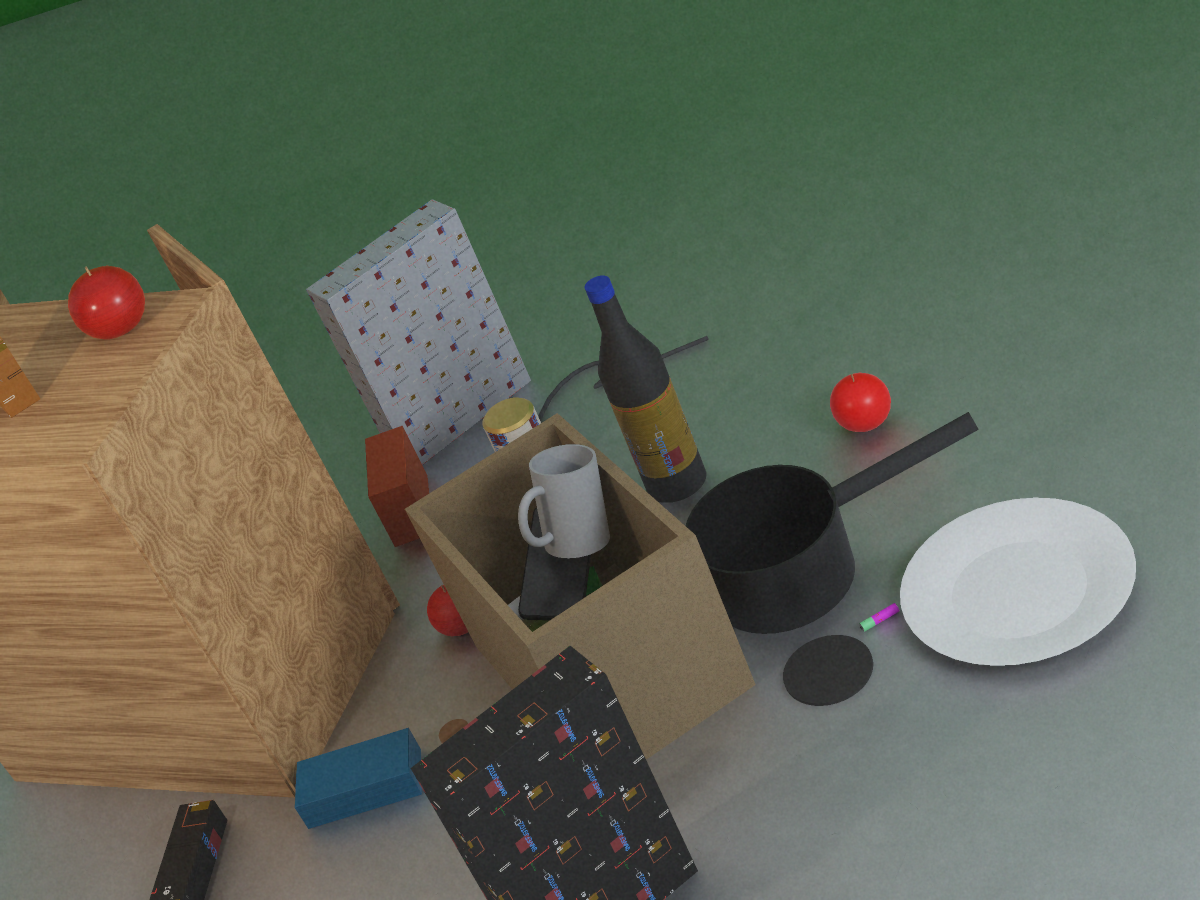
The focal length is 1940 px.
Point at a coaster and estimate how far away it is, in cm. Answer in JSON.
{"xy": [828, 670], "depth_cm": 202.0}
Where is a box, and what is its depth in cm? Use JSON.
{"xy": [357, 778], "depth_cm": 207.7}
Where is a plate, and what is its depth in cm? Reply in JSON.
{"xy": [1018, 581], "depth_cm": 202.9}
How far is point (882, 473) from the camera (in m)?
2.081
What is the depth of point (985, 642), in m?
1.973
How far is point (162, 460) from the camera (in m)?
1.950
